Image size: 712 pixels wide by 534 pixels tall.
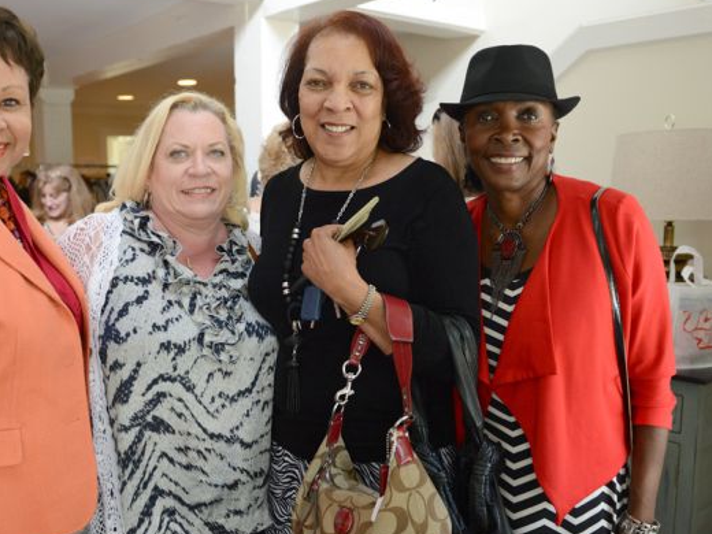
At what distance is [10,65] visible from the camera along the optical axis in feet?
3.70

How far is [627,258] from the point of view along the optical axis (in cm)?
146

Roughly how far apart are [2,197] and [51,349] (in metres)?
0.31

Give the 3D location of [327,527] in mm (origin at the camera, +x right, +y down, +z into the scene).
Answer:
(-50, 459, 1279)

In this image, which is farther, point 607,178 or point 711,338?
point 607,178

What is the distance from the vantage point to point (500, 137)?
1.52 m

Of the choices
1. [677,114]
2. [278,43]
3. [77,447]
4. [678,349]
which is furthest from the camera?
[278,43]

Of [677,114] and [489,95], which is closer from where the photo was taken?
[489,95]

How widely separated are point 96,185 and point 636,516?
27.0 ft

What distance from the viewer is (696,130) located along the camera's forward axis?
301cm

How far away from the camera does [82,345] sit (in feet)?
4.34

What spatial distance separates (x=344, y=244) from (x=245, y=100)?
11.1 ft

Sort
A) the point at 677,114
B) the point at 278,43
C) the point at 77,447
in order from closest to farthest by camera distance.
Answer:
1. the point at 77,447
2. the point at 677,114
3. the point at 278,43

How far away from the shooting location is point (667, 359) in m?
1.49

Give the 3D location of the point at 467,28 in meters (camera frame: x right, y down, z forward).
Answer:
(0.72, -1.56, 4.93)

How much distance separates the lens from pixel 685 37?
3.50m

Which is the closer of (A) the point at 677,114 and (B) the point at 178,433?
(B) the point at 178,433

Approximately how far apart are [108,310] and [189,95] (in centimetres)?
53

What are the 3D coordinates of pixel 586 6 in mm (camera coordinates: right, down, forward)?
(1261, -1438, 4223)

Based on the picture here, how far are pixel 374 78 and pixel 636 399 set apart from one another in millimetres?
814

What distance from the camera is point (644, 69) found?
12.0 feet

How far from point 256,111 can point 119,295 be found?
3.16 metres

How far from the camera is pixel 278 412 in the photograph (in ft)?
4.95
